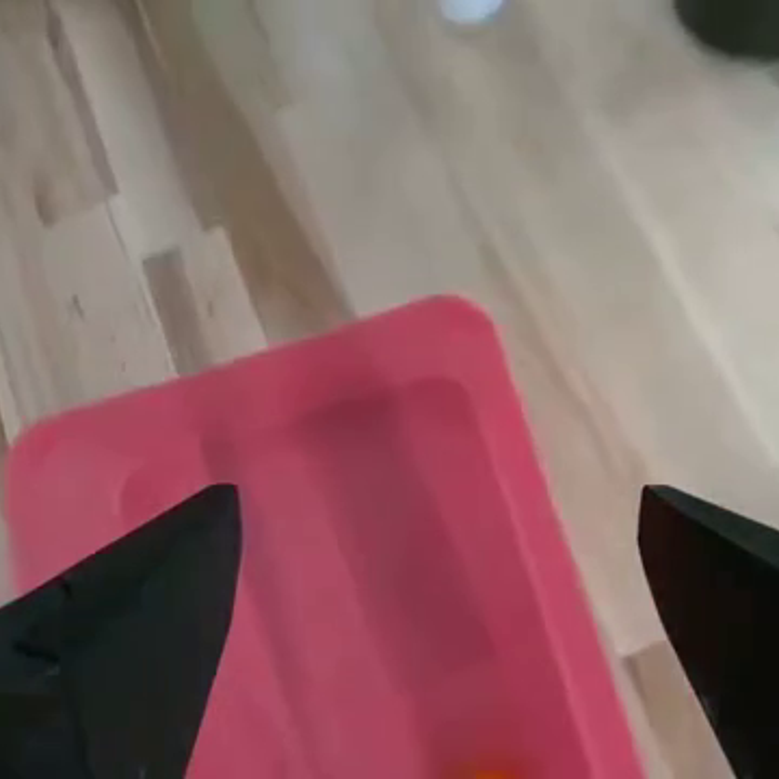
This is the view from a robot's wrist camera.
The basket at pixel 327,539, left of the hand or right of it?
left
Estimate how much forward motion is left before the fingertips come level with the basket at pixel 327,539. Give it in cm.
16 cm
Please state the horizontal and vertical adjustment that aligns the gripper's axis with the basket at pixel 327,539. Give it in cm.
left 4 cm, down 11 cm
